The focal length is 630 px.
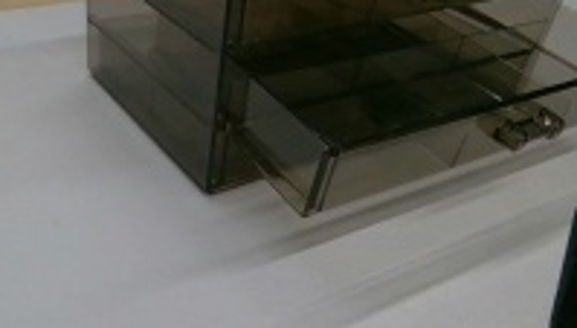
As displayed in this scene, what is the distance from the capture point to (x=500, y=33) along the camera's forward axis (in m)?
0.364

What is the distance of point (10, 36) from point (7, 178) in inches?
6.08

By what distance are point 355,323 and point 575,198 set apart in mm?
161

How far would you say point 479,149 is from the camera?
0.922ft

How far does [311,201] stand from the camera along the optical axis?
23.1 cm

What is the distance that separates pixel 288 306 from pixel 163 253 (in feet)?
0.182

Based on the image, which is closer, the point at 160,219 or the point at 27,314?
the point at 27,314

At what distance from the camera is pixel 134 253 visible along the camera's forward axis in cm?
24.9

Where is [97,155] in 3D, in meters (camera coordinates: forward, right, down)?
(0.300, -0.094, -0.004)

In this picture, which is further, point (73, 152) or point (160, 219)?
point (73, 152)

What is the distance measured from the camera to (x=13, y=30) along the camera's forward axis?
400 mm

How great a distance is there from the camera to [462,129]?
0.859 ft

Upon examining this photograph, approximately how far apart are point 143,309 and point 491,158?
214 millimetres

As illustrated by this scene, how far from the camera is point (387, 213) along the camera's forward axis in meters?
0.296

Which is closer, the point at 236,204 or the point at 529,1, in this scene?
the point at 236,204

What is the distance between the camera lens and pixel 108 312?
22.0 cm

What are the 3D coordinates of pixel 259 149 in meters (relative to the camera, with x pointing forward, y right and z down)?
(0.250, -0.012, -0.005)
